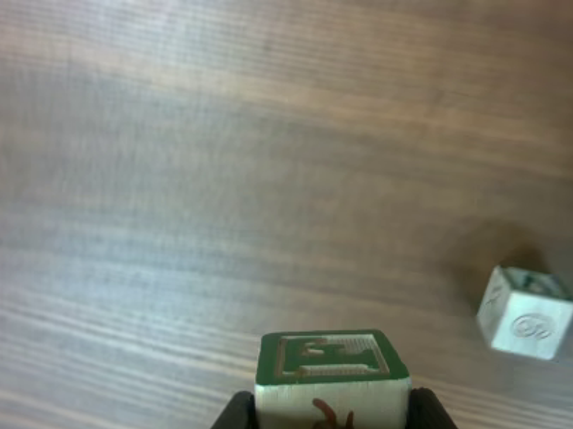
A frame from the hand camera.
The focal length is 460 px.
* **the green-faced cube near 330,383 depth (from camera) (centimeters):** 8.3
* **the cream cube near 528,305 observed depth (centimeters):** 19.5
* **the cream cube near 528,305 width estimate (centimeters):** 3.8
